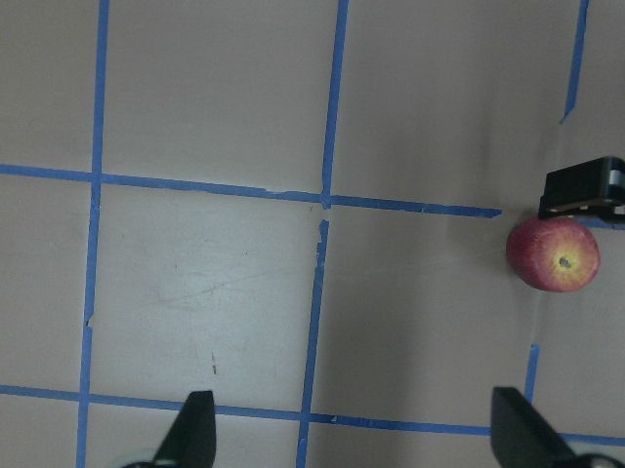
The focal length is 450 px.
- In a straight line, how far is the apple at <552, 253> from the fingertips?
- The gap is 328 mm.
